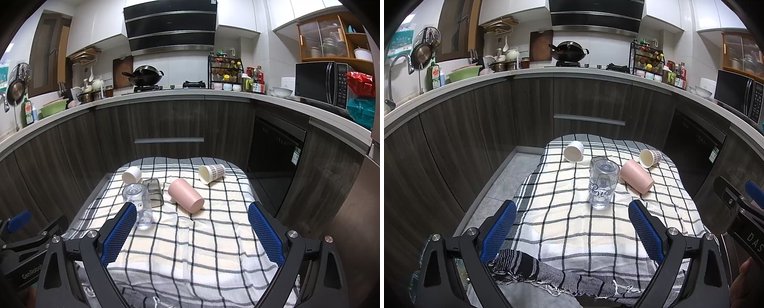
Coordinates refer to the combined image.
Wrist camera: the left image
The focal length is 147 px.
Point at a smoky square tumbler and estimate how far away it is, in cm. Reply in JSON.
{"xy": [153, 193], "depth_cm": 43.3}
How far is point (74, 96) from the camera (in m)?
1.161
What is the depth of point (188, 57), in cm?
129.1
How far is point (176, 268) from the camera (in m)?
0.270
